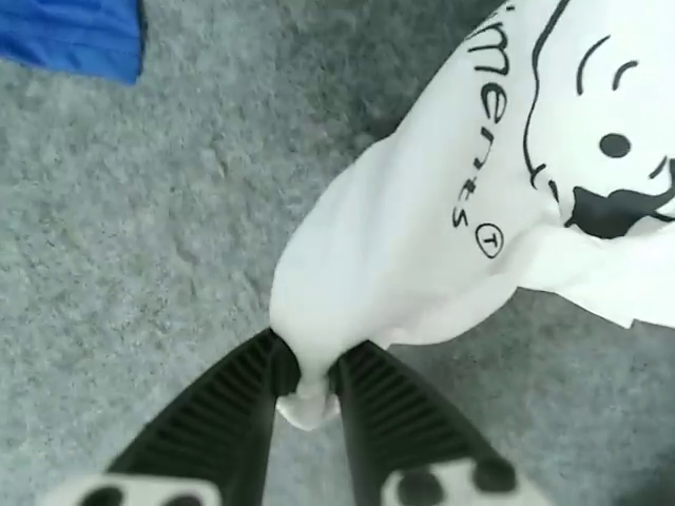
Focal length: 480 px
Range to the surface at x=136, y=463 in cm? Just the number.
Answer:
8.0
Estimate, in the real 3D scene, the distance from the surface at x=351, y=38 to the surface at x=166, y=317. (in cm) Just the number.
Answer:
15.1
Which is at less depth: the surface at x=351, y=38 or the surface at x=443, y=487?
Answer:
surface at x=443, y=487
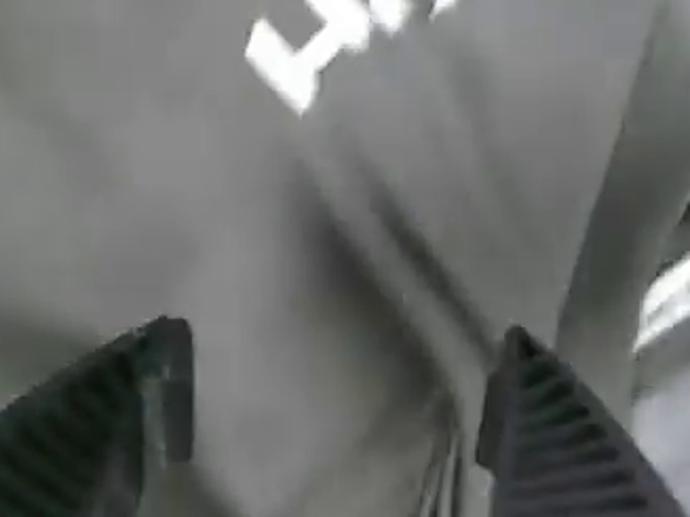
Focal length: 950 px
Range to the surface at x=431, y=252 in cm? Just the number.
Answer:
18.8
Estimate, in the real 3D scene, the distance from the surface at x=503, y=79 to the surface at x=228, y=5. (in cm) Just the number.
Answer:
5.3
